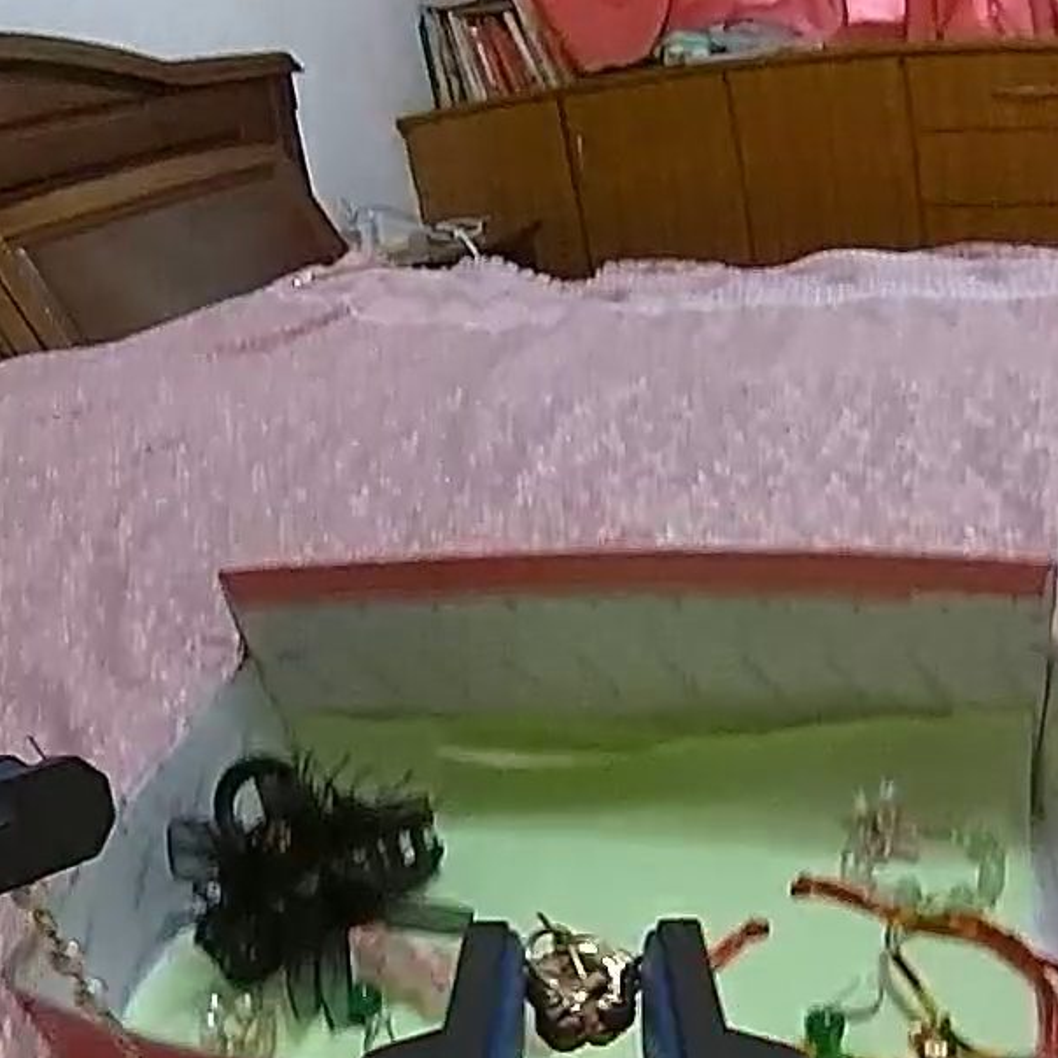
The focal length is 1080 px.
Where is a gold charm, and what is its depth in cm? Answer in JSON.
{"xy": [580, 990], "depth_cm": 11.6}
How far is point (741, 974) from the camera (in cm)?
28.0
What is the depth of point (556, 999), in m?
0.12
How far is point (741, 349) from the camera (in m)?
0.70
